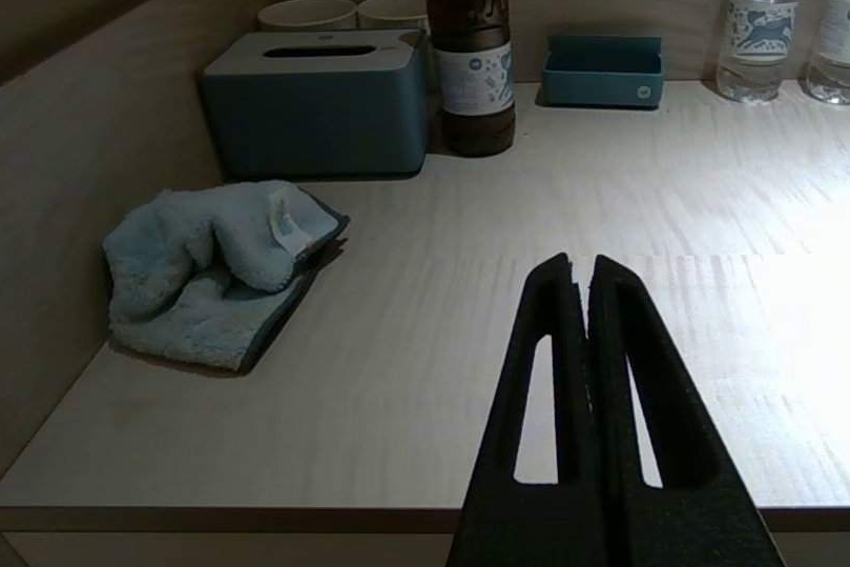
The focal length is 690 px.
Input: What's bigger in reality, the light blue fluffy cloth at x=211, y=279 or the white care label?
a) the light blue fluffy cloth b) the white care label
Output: a) the light blue fluffy cloth
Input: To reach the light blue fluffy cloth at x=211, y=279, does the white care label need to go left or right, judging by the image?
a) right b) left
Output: b) left
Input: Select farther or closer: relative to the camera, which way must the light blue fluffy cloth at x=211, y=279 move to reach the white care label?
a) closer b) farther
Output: b) farther
